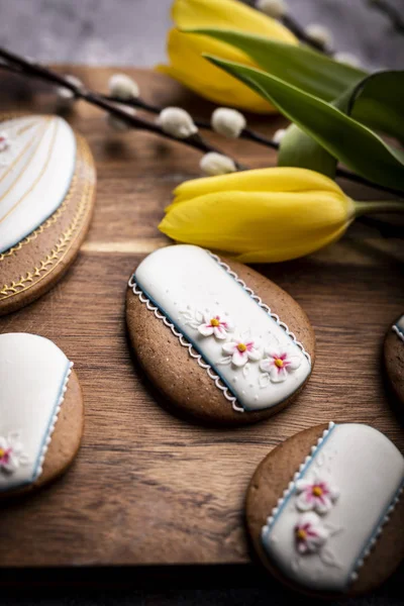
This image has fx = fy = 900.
What is the distance between the camera and the white icing on cookie at (223, 324)?
Answer:
11.3 inches
The decorated gingerbread cookie at (217, 336) is how far from the camera?
Answer:
11.1 inches
closer to camera: the point at (172, 121) or the point at (314, 462)?
Answer:
The point at (314, 462)
What's the distance to the yellow tulip flower at (260, 213) from the camera position?
Answer:
11.5 inches
What's the depth to the point at (311, 406)?
Answer:
11.3 inches
Quick one: depth of the point at (278, 416)?
Answer:
11.2 inches
Please determine how far apart the decorated gingerbread cookie at (217, 336) and the white icing on cookie at (223, 324) are.
Answer:
0.2 inches
